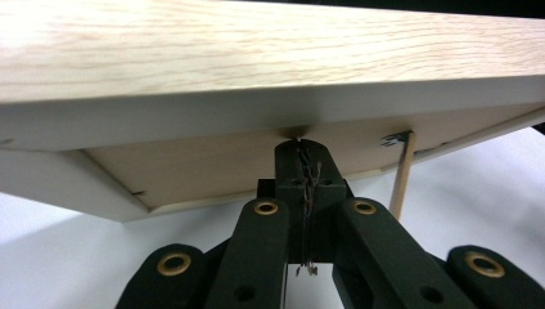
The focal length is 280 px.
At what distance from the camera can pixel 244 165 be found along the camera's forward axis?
0.160 metres

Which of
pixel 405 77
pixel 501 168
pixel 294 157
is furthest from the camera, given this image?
pixel 501 168

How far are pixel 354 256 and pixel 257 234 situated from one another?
2.3 cm

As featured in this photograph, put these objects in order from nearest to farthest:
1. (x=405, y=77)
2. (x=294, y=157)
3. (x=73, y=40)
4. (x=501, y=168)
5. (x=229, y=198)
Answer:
(x=73, y=40) → (x=405, y=77) → (x=294, y=157) → (x=229, y=198) → (x=501, y=168)

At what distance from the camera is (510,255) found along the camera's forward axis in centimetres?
25.8

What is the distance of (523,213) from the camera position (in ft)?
0.968

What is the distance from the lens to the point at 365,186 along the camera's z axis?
0.278 metres

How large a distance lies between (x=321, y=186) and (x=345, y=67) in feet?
0.109

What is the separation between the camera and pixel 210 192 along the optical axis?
0.213 m

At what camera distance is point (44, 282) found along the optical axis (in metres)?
0.180

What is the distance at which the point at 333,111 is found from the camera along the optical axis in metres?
0.076

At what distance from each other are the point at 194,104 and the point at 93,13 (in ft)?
0.079

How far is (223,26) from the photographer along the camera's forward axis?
0.058 meters

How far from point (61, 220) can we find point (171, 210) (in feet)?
0.260

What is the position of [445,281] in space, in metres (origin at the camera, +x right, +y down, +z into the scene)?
(0.031, 0.022, 0.049)

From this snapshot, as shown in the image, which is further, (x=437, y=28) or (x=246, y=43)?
(x=437, y=28)

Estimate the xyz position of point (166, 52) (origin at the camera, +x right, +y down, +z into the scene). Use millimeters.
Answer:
(-20, -19, 52)

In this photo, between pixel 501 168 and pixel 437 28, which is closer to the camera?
pixel 437 28

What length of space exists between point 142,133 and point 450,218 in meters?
0.301

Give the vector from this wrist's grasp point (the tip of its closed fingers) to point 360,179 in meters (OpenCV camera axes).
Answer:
(0.079, 0.018, 0.168)

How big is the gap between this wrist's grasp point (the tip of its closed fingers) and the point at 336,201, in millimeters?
34

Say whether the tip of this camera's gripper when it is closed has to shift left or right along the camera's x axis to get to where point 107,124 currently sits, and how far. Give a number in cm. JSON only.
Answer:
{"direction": "left", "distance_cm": 4.2}

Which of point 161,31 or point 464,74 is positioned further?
point 464,74

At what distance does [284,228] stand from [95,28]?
0.055 metres

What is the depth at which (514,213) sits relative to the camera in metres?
0.292

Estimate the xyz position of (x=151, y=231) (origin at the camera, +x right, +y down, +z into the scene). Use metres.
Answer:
(-0.093, 0.058, 0.213)

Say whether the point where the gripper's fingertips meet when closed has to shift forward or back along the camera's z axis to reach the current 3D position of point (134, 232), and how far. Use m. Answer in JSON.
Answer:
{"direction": "forward", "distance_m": 0.097}
